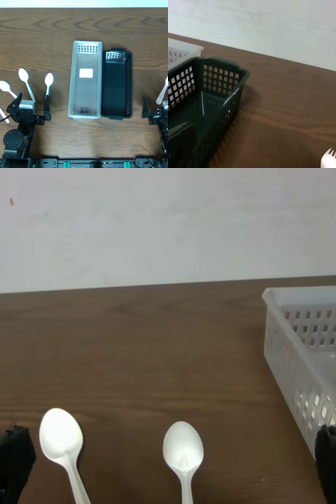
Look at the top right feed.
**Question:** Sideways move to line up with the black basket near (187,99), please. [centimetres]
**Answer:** Roughly 17.2 cm left for the black basket near (187,99).

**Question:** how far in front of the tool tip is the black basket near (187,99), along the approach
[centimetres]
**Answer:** 21.0 cm more.

